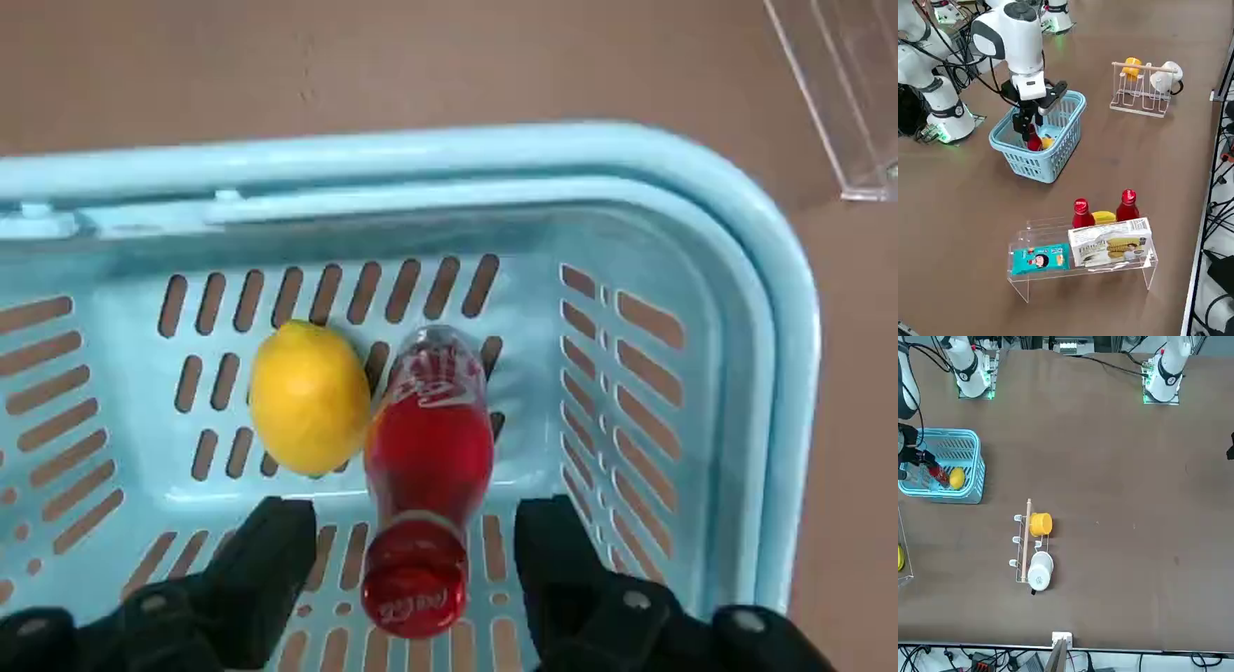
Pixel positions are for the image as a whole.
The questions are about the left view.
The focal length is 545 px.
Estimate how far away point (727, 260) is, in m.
0.127
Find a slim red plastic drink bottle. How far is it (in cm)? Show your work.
Position in the image: (425, 470)
Opposite edges: (367, 472), (484, 491)
Apparent span = √((484 - 367)² + (491 - 472)²) = 119 px
Real span ≈ 4.3 cm
Distance from the camera = focal length × real span / apparent span = 545 × 4.3 / 119 = 19.7 cm
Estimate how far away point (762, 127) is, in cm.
28.2
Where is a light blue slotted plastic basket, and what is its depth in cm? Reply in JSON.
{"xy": [729, 322], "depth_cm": 13.8}
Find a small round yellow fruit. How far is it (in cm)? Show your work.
Position in the image: (308, 396)
Opposite edges: (289, 470), (330, 328)
Apparent span = √((330 - 289)² + (470 - 328)²) = 148 px
Real span ≈ 7.6 cm
Distance from the camera = focal length × real span / apparent span = 545 × 7.6 / 148 = 28.0 cm
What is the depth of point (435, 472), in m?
0.182
